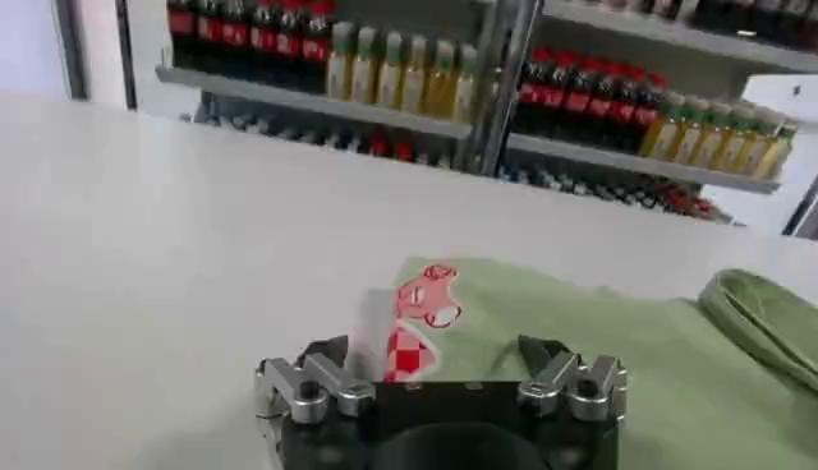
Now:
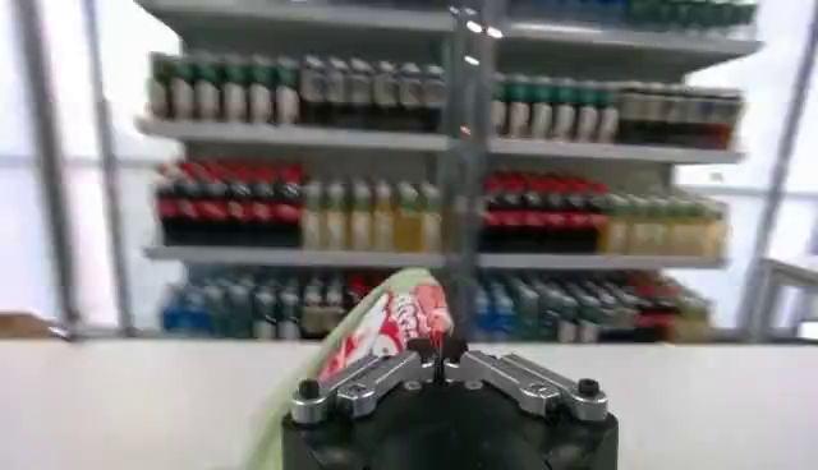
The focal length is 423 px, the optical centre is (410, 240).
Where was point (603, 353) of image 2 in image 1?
[633, 212]
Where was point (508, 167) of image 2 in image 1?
[558, 41]
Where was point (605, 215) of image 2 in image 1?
[655, 111]
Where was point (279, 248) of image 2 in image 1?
[300, 91]
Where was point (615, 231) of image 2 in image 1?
[662, 132]
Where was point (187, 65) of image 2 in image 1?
out of view
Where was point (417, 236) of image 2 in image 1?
[447, 102]
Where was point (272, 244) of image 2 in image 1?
[292, 85]
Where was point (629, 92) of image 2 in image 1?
out of view
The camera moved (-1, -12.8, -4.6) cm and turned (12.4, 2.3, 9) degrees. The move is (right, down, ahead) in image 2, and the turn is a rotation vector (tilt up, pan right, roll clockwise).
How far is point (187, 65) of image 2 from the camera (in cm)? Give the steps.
Same point in image 1: out of view, so can't triangulate
Depth ≈ 118.7 cm
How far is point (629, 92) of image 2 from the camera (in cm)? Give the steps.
Same point in image 1: out of view, so can't triangulate
Depth ≈ 134.3 cm
